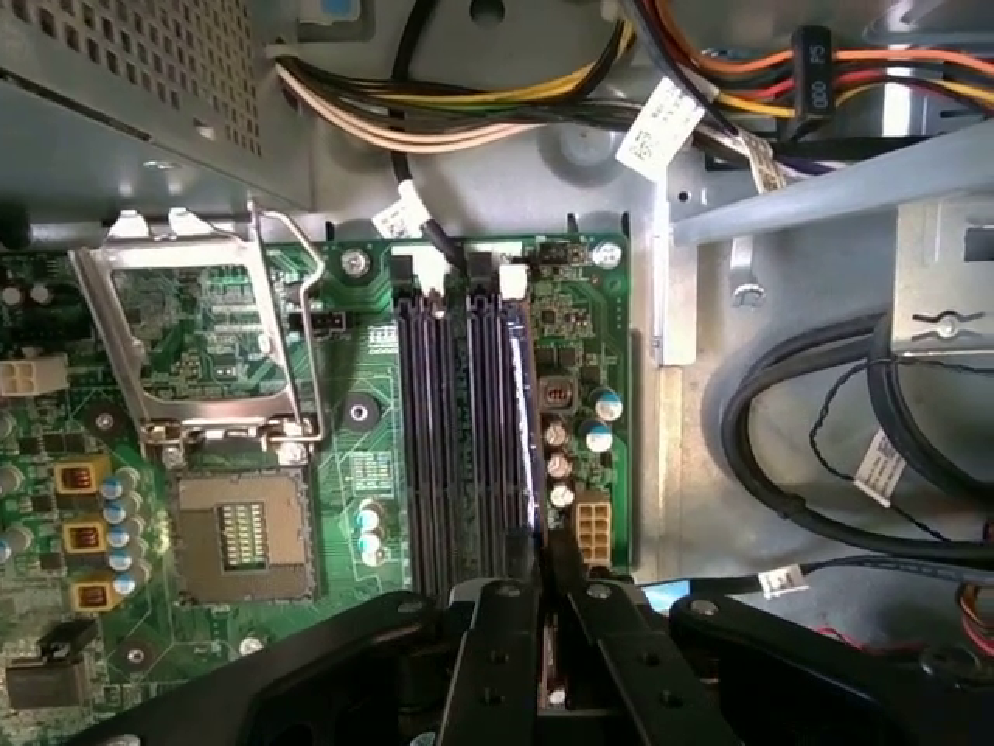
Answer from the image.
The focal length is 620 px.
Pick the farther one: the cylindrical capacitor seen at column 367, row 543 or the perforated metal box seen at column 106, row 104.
The cylindrical capacitor
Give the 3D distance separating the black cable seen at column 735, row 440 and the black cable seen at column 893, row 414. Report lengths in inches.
1.7 in
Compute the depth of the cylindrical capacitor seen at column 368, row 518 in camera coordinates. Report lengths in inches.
7.3 in
